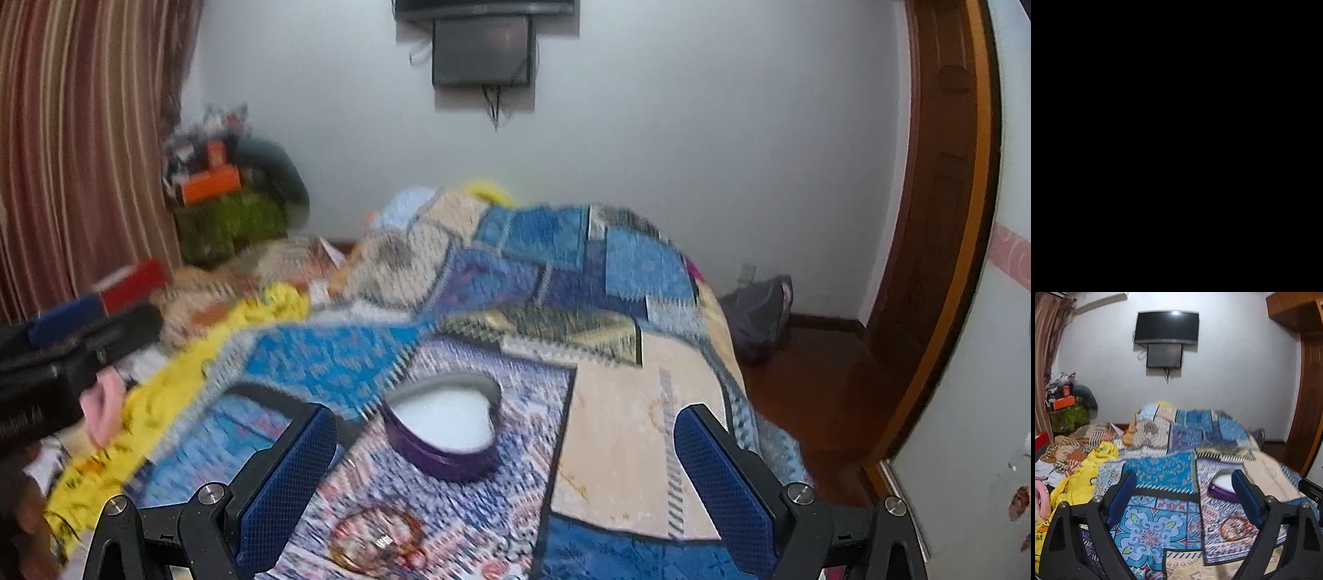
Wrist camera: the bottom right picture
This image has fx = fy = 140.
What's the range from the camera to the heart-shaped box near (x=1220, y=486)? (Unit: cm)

30.0 cm

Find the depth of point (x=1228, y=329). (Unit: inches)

47.9 in

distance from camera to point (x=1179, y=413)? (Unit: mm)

959 mm

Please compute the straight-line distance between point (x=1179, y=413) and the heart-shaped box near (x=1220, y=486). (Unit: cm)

72.3 cm

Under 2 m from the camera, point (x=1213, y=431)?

yes

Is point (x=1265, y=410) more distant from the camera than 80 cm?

yes

